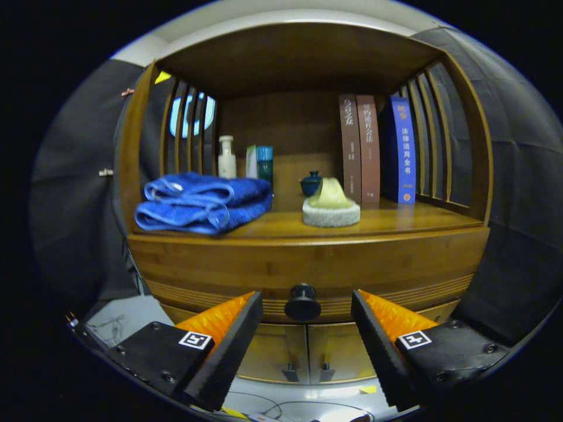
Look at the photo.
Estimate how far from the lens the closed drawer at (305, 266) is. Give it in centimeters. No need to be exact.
19cm
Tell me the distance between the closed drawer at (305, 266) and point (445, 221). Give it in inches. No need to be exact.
8in
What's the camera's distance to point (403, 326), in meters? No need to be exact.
0.07m
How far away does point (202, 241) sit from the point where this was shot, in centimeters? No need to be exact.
20cm
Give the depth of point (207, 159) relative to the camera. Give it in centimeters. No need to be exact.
48cm
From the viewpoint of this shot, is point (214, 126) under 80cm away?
Yes
